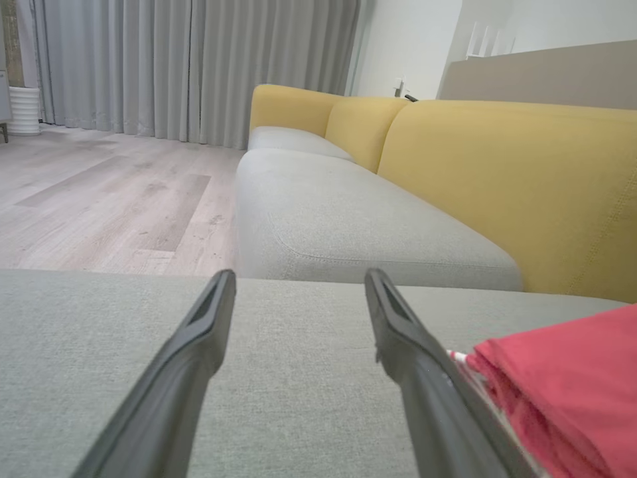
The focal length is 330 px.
What's the range from the camera to point (x=423, y=90) in meters? Digits only.
1.94
What is the distance between point (x=148, y=27) and point (x=243, y=176), measured point to point in meters? Digits only.
2.78
Depth reading at point (x=501, y=65) in meters? Digits only.
1.37
Give an estimate of the distance between point (x=462, y=401) and point (x=501, y=65). Answer in meters. Digits only.
1.67
Depth of point (x=244, y=45) from the viewer in meters? Digits only.
3.16
Range to point (x=462, y=401) in meters? Digits only.
0.06
Quick one: depth of point (x=511, y=268) in meters? Digits only.
0.71
Let me know the depth of point (x=148, y=27). Answer in meters. Digits only.
2.93
